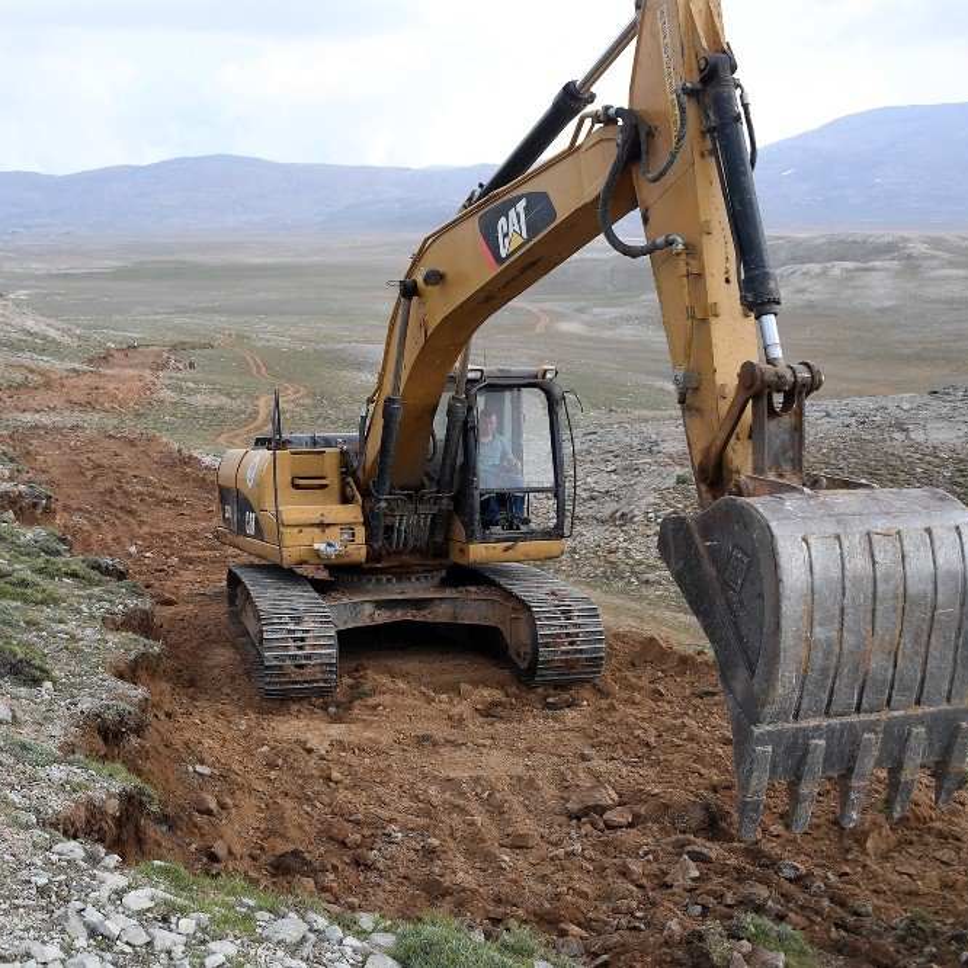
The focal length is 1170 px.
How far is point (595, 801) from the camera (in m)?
7.676
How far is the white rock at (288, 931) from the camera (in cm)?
549.2
